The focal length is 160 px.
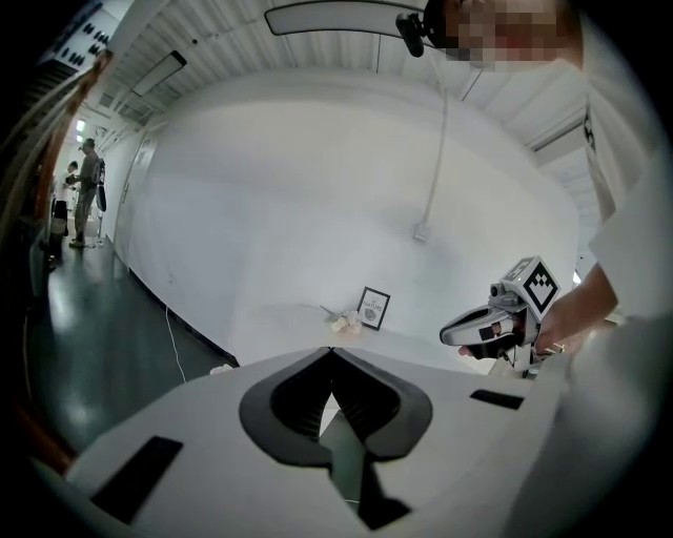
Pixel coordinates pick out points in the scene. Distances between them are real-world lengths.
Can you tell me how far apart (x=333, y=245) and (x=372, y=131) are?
0.791 meters

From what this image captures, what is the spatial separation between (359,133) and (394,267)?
0.874 m

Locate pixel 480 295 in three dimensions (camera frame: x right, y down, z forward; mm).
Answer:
(923, 177, 801)

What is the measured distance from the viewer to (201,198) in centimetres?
98.3

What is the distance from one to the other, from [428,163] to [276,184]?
96.6cm

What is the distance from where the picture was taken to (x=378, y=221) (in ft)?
2.795

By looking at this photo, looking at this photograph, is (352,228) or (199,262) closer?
(352,228)

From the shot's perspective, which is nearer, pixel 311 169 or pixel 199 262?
pixel 311 169

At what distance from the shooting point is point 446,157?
77.8 centimetres

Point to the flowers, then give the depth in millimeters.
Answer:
(342, 326), 666 millimeters

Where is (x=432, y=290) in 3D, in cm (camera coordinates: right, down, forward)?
(56.5, 13.1, 83.6)

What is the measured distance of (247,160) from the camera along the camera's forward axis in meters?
0.922

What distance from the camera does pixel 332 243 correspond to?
0.886 meters

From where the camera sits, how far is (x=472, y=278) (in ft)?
2.636

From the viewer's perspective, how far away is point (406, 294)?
85.4 centimetres

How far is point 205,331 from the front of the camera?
3.411 ft

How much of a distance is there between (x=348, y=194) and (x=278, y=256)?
55.4cm
